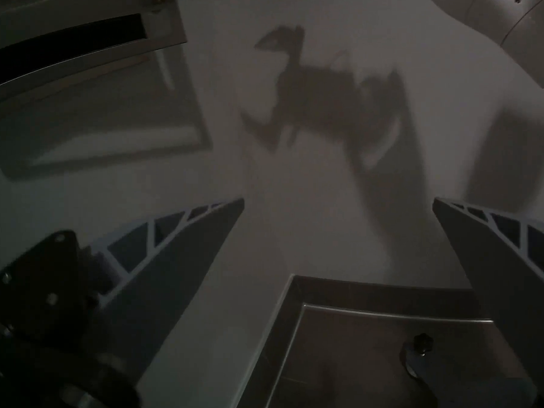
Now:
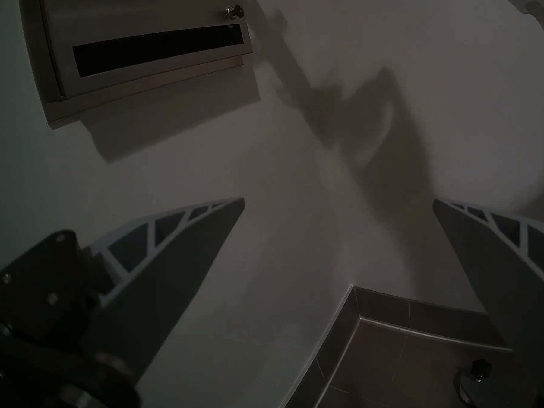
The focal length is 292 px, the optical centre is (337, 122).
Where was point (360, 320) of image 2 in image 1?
[304, 307]
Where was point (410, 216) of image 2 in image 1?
[345, 203]
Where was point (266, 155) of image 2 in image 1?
[188, 155]
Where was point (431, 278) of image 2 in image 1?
[369, 260]
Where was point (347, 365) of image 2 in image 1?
[296, 353]
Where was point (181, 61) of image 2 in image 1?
[80, 61]
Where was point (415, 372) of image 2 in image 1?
[362, 353]
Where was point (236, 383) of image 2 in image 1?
[183, 389]
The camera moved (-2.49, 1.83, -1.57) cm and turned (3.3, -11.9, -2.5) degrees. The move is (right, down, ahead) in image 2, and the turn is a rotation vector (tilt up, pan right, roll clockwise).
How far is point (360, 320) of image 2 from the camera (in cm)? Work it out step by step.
Match in image 1: (304, 307)
Lens distortion: too large to triangulate
Depth by eye ≈ 105.0 cm
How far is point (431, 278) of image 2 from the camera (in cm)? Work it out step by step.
Match in image 1: (369, 260)
Lens distortion: too large to triangulate
Depth by eye ≈ 85.7 cm
